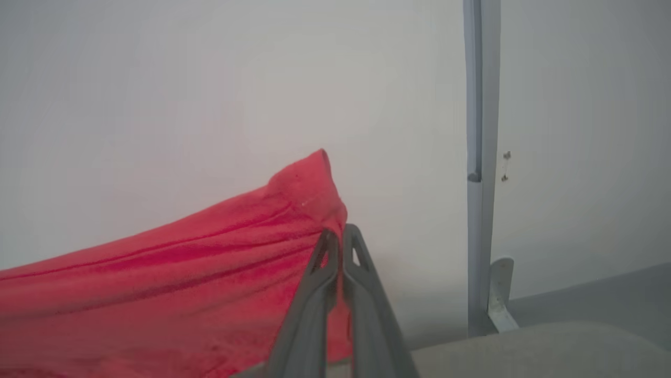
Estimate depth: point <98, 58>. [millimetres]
Looks like 251 mm.
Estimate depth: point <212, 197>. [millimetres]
Looks like 312 mm.
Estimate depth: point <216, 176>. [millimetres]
Looks like 304 mm.
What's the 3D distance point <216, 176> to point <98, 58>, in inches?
That's roughly 6.4 in.
